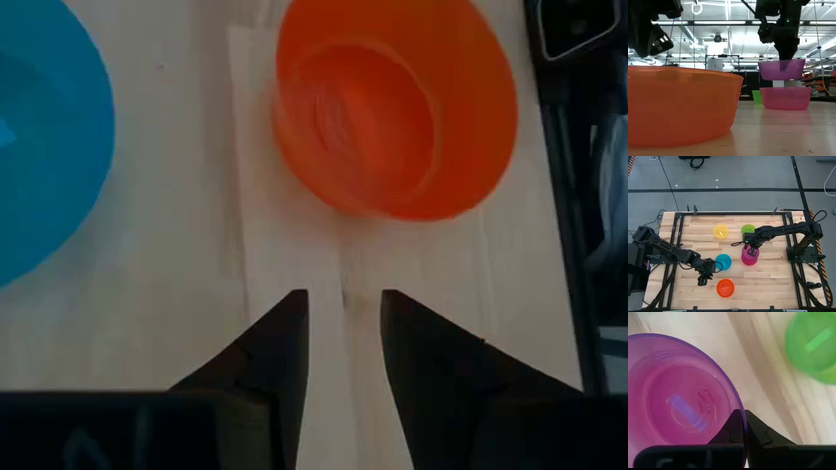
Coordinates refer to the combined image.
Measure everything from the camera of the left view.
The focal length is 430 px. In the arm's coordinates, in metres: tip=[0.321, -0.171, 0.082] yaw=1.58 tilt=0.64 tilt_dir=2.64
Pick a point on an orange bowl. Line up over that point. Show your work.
Orange bowl: pixel (393, 106)
Spot straight below the gripper: (266, 319)
Error right in the picture ~ 0.065 m
Error up in the picture ~ 0.112 m
Picture right, in the arm's axes = (cos(yaw), sin(yaw)) = (cos(1.58), sin(1.58)) = (-0.009, 1.000)
Picture up, in the arm's axes = (-sin(yaw), cos(yaw)) = (-1.000, -0.009)
Move = error right * picture right + error up * picture up = 0.065 * (-0.009, 1.000) + 0.112 * (-1.000, -0.009) = (-0.113, 0.064) m
New position = tip + move = (0.321, -0.171) + (-0.113, 0.064) = (0.208, -0.107) m
Length of the move = sqrt((-0.113)**2 + 0.064**2) = 0.130 m
Lined up before moving (within 0.02 m)? 0.130 >= 0.02, so no
